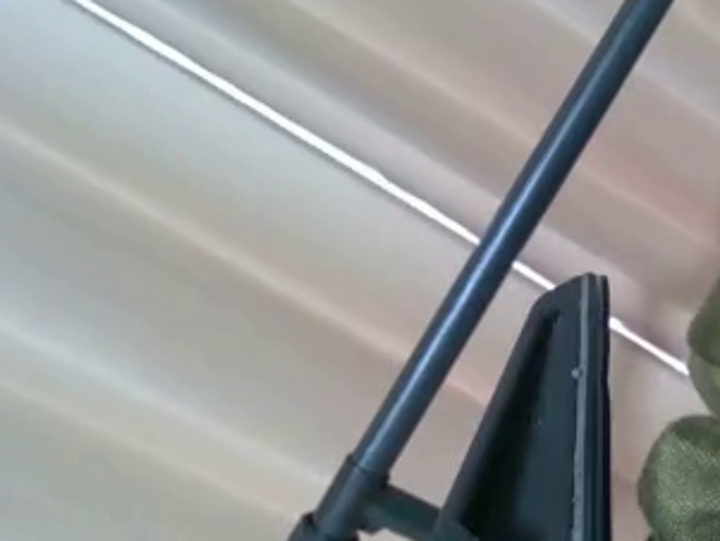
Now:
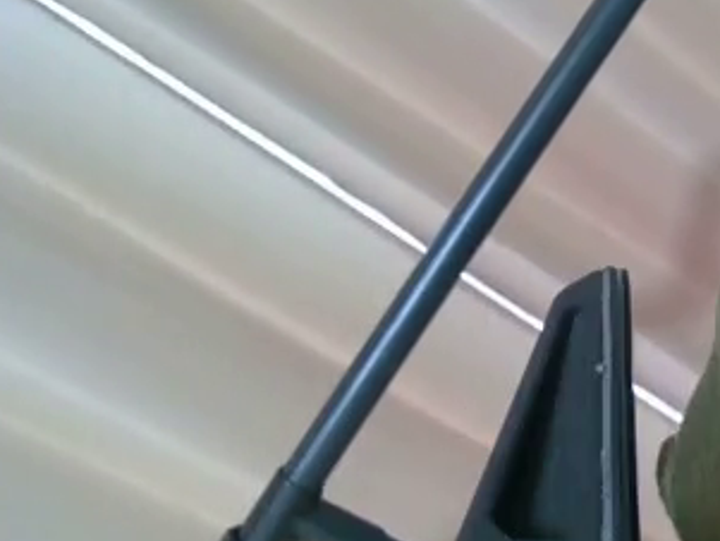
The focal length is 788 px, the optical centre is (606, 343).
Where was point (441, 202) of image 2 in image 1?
[487, 189]
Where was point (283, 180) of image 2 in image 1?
[333, 175]
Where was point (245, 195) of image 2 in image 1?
[297, 191]
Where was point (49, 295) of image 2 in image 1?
[117, 297]
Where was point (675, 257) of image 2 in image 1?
[715, 229]
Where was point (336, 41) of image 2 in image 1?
[378, 35]
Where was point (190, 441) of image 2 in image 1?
[255, 433]
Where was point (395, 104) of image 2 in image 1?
[439, 94]
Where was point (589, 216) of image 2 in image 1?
[634, 197]
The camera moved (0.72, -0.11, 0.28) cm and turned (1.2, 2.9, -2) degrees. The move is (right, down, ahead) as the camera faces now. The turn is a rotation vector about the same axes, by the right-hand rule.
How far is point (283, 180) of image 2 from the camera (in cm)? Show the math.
Match in image 1: (333, 175)
Lens distortion: small
With the camera's turn undone = (333, 175) rotated by (-1.2, -2.9, 2) degrees = (295, 179)
Disparity in x = 295 - 283 = 12 px
Pixels from centre = 295 - 606 = -311 px
Depth = (focal length × move right - pixels from centre × move ahead) / disparity = (788 × 0.72 - (-311) × 0.28) / 12 = (567.36 - (-87.08)) / 12 = 654.44 / 12 = 54.5 cm
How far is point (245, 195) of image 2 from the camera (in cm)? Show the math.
Match in image 1: (297, 191)
Lens distortion: small
With the camera's turn undone = (297, 191) rotated by (-1.2, -2.9, 2) degrees = (257, 193)
Disparity in x = 257 - 245 = 12 px
Pixels from centre = 257 - 606 = -349 px
Depth = (focal length × move right - pixels from centre × move ahead) / disparity = (788 × 0.72 - (-349) × 0.28) / 12 = (567.36 - (-97.72)) / 12 = 665.08 / 12 = 55.4 cm
